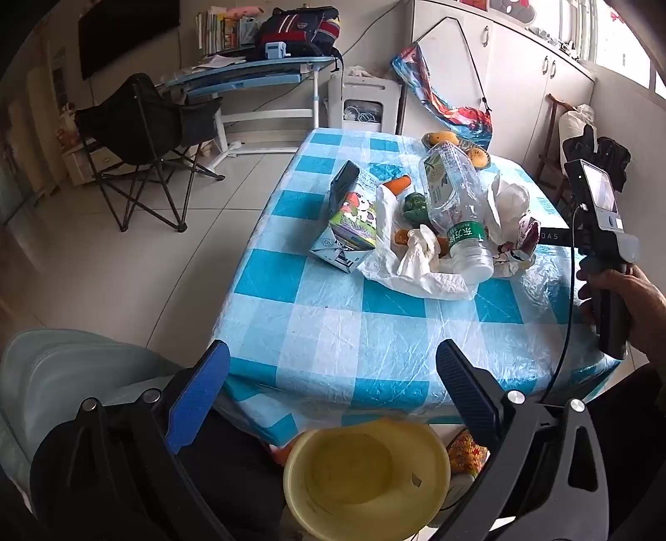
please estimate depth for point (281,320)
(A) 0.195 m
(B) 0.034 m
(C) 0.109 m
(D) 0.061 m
A
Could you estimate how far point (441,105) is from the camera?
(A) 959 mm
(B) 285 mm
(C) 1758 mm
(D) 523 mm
A
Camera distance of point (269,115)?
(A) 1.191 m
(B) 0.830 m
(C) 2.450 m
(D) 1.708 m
A
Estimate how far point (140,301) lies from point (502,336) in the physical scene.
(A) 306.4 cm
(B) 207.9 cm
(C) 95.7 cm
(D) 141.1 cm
C
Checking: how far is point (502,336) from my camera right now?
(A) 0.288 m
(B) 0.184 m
B
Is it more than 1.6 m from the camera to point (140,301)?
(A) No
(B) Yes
A
